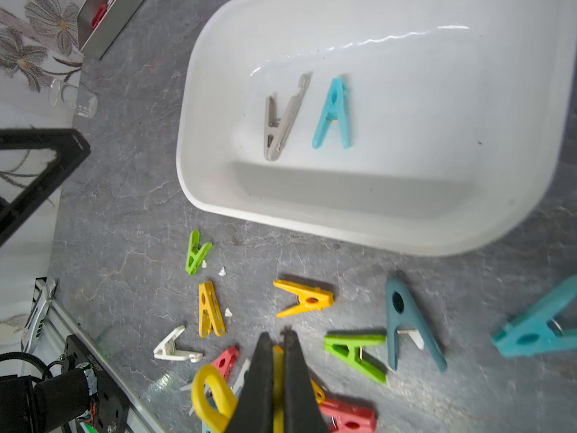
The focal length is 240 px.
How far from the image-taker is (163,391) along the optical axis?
1.013 feet

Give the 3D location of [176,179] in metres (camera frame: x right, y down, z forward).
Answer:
(-0.150, -0.046, 0.316)

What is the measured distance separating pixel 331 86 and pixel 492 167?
0.124 metres

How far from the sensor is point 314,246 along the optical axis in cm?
22.0

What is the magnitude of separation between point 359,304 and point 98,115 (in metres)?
0.530

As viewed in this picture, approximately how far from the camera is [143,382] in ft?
1.078

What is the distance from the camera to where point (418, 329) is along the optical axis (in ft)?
0.552

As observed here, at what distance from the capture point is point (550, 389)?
15.1cm

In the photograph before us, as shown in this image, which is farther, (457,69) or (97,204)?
(97,204)

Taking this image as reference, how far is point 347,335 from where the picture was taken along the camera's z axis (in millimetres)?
203

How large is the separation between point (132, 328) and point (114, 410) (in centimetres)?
10.7

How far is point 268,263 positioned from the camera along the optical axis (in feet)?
0.793

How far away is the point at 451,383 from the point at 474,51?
20.6 cm

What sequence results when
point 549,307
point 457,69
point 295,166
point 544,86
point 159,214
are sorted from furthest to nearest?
point 159,214
point 295,166
point 457,69
point 549,307
point 544,86

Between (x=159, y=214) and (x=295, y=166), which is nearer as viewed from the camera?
(x=295, y=166)

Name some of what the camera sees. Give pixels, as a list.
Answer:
- yellow clothespin (213,397)

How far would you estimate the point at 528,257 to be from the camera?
15.7 cm

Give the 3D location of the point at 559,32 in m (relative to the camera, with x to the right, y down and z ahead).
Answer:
(0.111, -0.071, 0.105)
